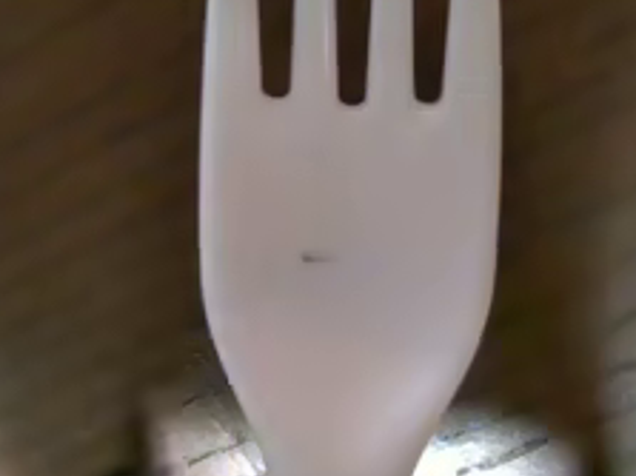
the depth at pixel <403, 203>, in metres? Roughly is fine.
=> Pixel <403, 203> is at a depth of 0.08 m.
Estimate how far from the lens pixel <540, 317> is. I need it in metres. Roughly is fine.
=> Looking through the camera, pixel <540, 317> is about 0.09 m away.
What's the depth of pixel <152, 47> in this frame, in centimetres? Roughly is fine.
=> Pixel <152, 47> sits 8 cm from the camera.
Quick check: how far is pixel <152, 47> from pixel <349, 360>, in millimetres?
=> Pixel <349, 360> lies at a distance from pixel <152, 47> of about 33 mm.
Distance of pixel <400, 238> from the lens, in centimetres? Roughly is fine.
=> In this image, the depth of pixel <400, 238> is roughly 8 cm.
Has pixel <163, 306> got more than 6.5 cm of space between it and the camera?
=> Yep
